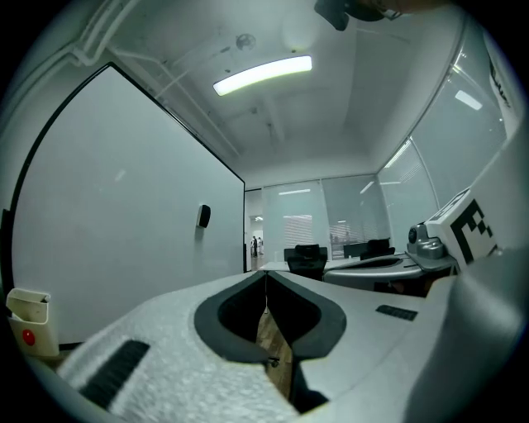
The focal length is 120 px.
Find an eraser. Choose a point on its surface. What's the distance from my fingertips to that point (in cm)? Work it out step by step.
Where the fingertips would meet: pixel (273, 268), depth ≈ 11.0 cm
Eraser: pixel (203, 216), depth ≈ 56.7 cm
Ahead = object depth - fingertip depth = 56.7 - 11.0 = 45.7 cm
Right of the fingertips ≈ -30.2 cm
Down from the fingertips ≈ -3.1 cm
Total distance = sqrt(ahead^2 + right^2 + down^2) = sqrt(45.7^2 + (-30.2)^2 + (-3.1)^2) = 54.9 cm
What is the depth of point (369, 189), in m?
2.06
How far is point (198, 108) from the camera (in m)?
1.70
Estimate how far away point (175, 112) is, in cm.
155.0
